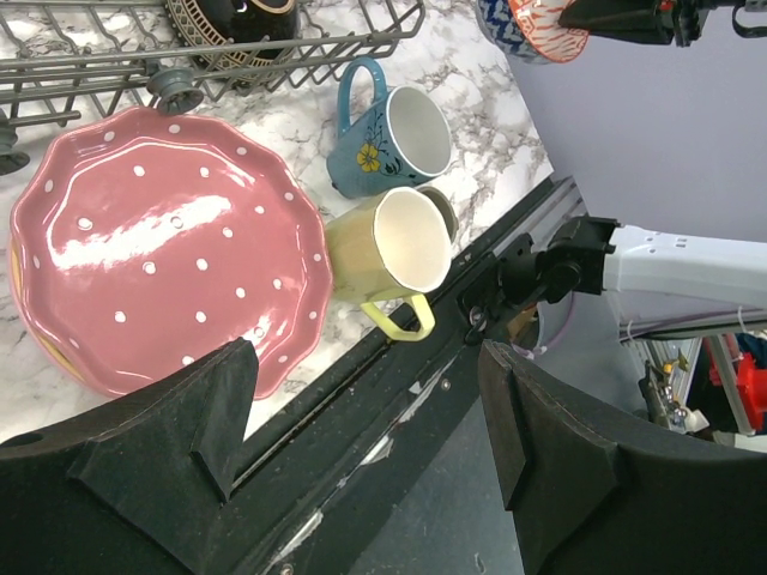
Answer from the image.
the pink dotted plate near column 165, row 236 side relative to gripper (left/right) = left
the mug near column 381, row 144 lateral displacement relative to the gripper = right 0.1 inches
hand lateral shift for the blue patterned bowl near column 496, row 23 = right 3.5 inches
forward fingertip travel left to the pink dotted plate near column 165, row 236 = 5.4 inches
end effector to the mug near column 381, row 144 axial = 10.2 inches
